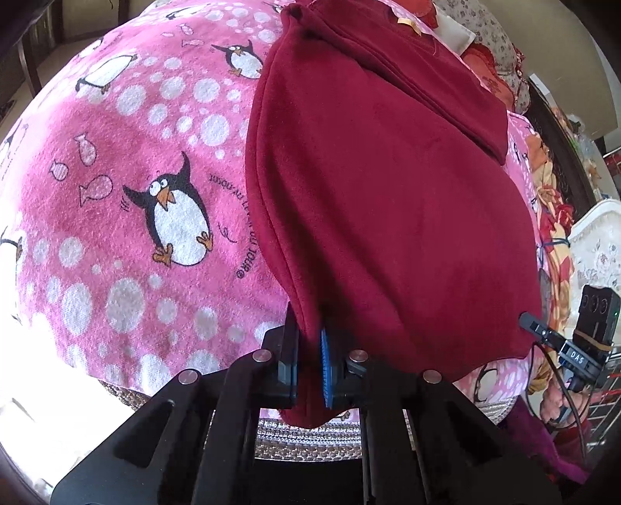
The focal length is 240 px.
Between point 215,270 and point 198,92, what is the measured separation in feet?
0.410

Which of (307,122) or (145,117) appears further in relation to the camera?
(307,122)

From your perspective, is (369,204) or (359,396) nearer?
(359,396)

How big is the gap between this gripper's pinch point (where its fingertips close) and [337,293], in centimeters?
2.2

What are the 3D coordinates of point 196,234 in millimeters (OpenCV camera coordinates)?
(-57, -10, 113)

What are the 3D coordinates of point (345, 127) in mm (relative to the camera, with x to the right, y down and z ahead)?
(29, -97, 164)

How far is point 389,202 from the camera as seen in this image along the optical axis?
0.543 feet

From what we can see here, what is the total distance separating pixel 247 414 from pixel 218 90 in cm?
18.5

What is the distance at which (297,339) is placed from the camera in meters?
0.092

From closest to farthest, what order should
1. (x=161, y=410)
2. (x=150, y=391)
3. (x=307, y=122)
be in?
1. (x=161, y=410)
2. (x=150, y=391)
3. (x=307, y=122)

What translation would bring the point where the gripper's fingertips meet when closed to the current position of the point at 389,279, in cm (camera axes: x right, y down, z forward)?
(5.4, -1.8, 2.0)

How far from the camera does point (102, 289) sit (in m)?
0.081

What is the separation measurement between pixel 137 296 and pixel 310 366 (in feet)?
0.287

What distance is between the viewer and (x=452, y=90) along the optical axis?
0.253 meters

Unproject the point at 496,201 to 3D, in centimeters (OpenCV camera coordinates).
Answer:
(21.3, -5.9, 20.2)

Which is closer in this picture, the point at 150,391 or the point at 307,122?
the point at 150,391

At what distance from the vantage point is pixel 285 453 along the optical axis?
113mm

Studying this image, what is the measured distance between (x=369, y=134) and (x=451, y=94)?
0.235 m

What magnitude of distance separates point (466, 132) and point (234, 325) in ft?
1.163

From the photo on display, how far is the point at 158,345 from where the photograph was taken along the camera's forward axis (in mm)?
91

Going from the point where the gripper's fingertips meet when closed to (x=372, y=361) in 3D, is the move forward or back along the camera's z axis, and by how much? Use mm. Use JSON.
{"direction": "back", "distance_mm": 56}

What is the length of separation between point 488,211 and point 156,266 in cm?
28.5

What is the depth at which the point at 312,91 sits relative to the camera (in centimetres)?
15.7

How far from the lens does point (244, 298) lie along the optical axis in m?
0.119

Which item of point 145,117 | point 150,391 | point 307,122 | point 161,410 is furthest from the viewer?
point 307,122

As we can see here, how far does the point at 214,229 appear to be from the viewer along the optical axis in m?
0.119

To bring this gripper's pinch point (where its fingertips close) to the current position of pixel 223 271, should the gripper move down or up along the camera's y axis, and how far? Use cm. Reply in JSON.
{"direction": "up", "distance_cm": 2.6}
